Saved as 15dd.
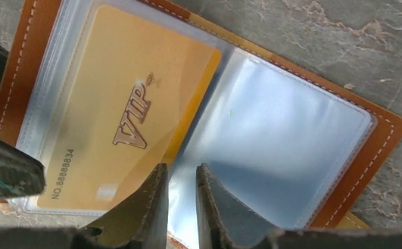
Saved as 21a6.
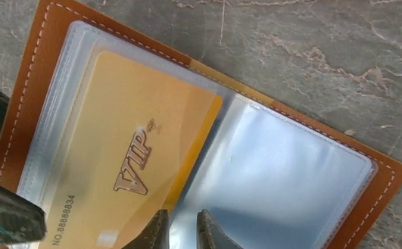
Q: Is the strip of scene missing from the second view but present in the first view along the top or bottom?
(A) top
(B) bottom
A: B
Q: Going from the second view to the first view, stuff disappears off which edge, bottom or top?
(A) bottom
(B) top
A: B
